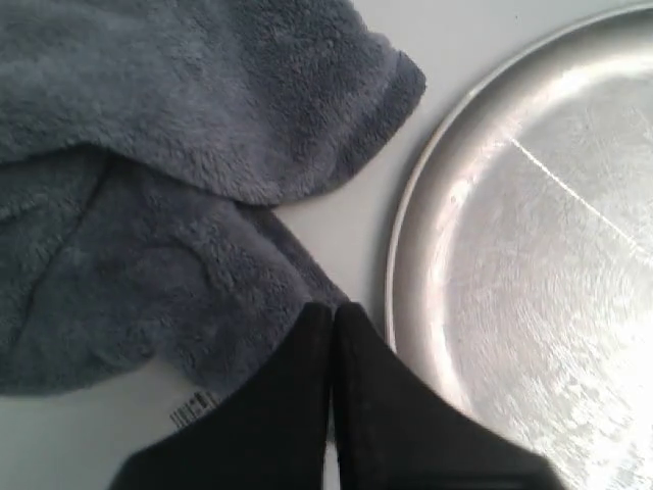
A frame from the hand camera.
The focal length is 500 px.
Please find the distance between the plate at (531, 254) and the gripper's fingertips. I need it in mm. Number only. 135
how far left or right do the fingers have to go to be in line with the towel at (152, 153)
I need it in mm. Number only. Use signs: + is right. -61
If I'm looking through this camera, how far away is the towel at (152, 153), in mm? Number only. 176
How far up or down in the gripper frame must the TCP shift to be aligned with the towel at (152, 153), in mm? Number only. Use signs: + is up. +35
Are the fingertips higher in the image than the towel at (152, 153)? no
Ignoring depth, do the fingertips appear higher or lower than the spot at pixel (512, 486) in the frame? higher
